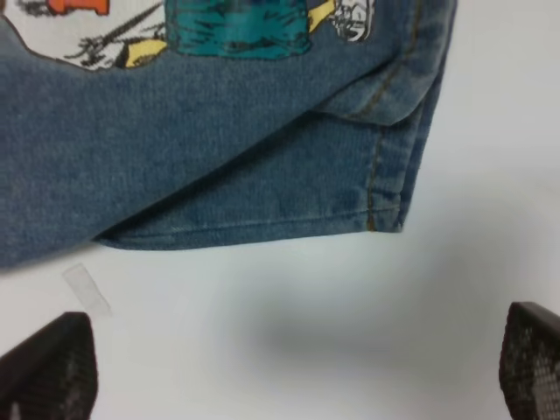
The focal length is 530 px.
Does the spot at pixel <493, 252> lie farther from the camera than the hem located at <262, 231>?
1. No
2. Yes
2
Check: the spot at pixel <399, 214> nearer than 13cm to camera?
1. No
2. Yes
1
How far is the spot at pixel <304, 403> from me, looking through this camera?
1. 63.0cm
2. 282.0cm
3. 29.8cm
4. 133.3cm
3
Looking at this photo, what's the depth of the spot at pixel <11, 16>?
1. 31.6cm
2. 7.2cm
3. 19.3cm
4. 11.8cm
3
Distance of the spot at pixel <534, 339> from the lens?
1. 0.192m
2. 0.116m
2
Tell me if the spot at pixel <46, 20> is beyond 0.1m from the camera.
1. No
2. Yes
2
